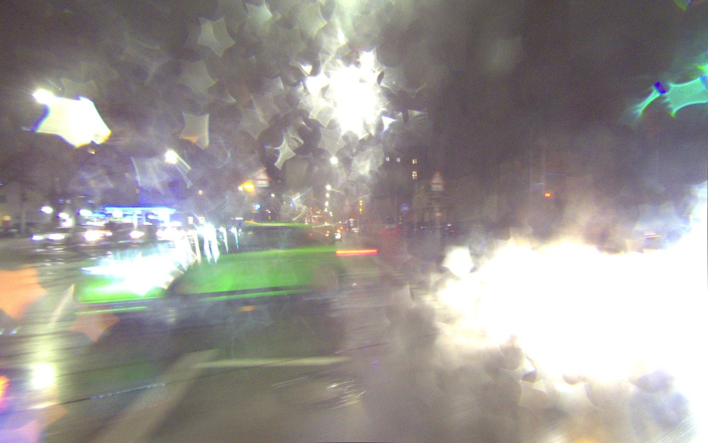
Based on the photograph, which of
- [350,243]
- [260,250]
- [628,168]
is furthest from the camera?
[628,168]

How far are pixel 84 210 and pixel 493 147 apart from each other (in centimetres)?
6478

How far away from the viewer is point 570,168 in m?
28.6

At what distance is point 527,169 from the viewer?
25591 mm

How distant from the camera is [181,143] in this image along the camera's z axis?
2110 cm

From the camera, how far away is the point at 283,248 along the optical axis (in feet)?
19.2

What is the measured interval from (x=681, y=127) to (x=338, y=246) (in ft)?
152

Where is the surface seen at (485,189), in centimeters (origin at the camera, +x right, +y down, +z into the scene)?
(1270, -331, 3590)

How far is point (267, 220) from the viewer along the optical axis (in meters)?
6.34

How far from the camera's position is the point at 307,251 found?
6.01 meters

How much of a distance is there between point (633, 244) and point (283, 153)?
18723 mm

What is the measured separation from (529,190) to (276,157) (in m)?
19.6

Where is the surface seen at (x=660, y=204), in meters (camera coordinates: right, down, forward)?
(31.42, -1.92, 37.49)

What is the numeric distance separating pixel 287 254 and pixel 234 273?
2.83 ft

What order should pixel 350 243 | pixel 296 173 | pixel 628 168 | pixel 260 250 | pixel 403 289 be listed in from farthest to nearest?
1. pixel 628 168
2. pixel 403 289
3. pixel 296 173
4. pixel 350 243
5. pixel 260 250

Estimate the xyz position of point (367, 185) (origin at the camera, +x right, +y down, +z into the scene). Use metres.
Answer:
(2.00, -6.75, 66.62)

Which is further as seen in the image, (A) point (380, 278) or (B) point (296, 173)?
(B) point (296, 173)

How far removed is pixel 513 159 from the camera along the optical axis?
98.0ft

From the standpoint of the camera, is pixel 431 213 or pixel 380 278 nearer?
pixel 380 278

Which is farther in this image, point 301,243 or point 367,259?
point 367,259

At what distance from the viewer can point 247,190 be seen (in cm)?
2063

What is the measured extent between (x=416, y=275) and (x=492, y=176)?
27411 millimetres

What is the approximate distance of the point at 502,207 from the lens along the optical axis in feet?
110
